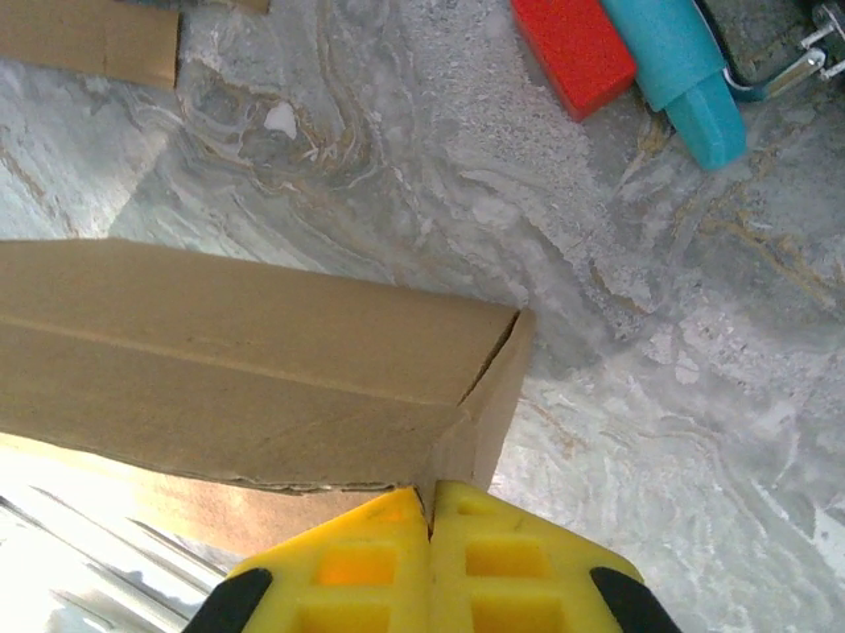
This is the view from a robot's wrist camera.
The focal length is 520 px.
Q1. Assuming the gripper does not move, does the red block seen at (573, 38) need to slide leftward to line up with it?
A1. yes

Q2. answer left or right: which way must the box seen at (122, 40) move to be horizontally centred in the image?
A2. right

